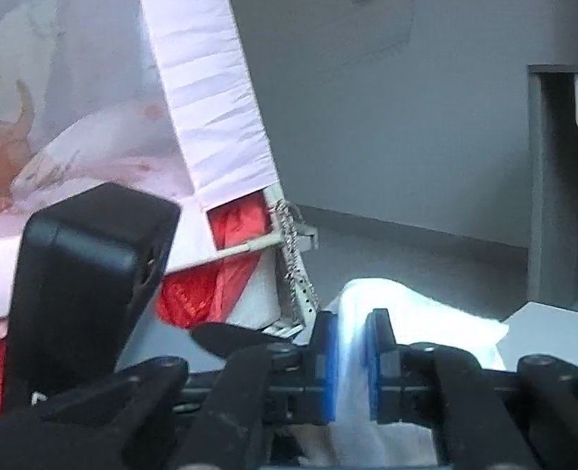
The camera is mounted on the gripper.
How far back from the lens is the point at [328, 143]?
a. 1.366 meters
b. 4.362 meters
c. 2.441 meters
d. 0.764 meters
c

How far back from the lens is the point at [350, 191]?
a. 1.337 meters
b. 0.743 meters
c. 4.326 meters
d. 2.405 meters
d

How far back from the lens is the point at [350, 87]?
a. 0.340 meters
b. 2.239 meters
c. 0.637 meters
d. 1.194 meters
b

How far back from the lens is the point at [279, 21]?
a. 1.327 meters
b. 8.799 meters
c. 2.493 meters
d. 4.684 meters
c

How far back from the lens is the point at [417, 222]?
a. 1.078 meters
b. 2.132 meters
b

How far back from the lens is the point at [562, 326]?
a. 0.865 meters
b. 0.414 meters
b

